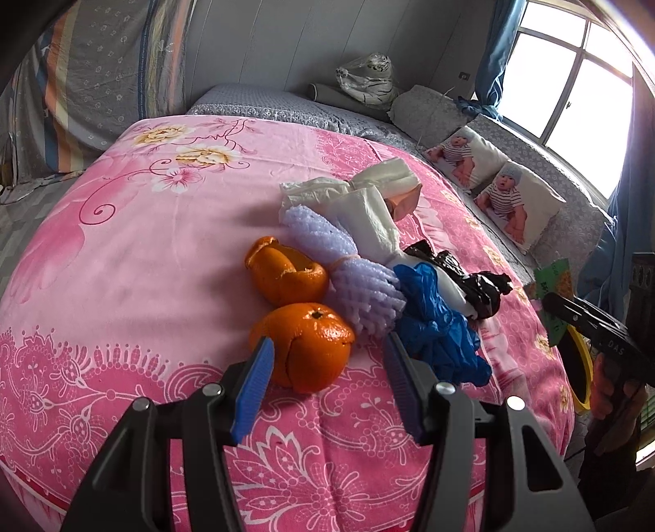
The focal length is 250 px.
- Can you tell how far the spot at pixel column 234, row 240 is from the camera? (in inches) Number only.
= 8.3
- Which one's nearer, the spot at pixel column 482, row 434 or the spot at pixel column 448, row 160?
= spot at pixel column 482, row 434
- Please report the distance between the lens and the spot at pixel column 375, row 400. (in inches) Number only.
= 5.9
- What's the length of the vector from the spot at pixel column 403, row 220 to the spot at pixel column 328, row 364? (in inches) Number only.
= 10.1
- Of the two, the spot at pixel column 158, row 241 and the spot at pixel column 403, row 220, which one is farther back?
= spot at pixel column 403, row 220
